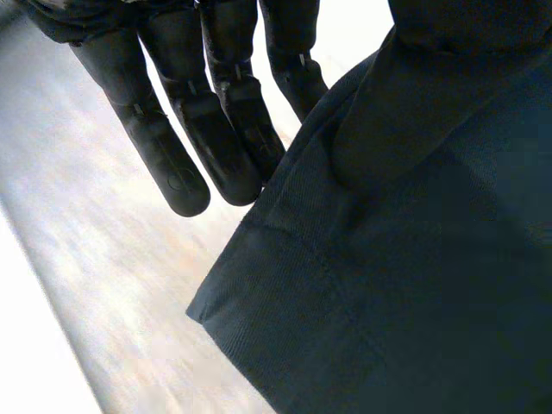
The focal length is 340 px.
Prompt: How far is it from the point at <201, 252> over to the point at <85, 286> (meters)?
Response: approx. 0.222 m

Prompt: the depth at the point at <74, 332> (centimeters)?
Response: approx. 60.0 cm

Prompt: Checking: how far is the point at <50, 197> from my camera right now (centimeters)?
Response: approx. 68.6 cm

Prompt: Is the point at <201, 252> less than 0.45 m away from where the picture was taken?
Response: nope

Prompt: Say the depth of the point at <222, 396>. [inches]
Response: approx. 20.9 in

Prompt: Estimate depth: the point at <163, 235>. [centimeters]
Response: approx. 64.7 cm

